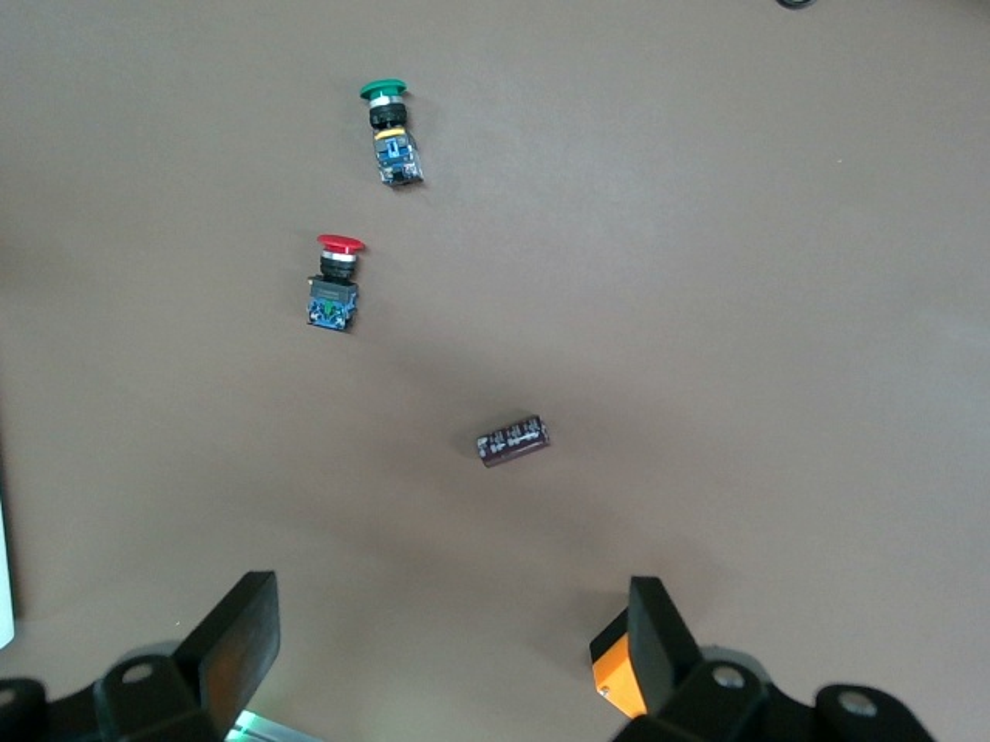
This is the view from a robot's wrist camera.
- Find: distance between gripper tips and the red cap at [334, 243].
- 15.4in.
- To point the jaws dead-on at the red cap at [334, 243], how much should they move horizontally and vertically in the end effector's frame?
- Left by 4.8in, then up by 5.0in.
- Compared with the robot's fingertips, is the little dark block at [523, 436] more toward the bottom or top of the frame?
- Top.
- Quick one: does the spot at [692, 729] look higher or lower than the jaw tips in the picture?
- Lower.
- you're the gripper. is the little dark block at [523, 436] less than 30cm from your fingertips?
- No.
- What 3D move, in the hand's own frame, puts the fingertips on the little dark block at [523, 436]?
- Right by 1.4in, then down by 1.6in, then forward by 14.5in.
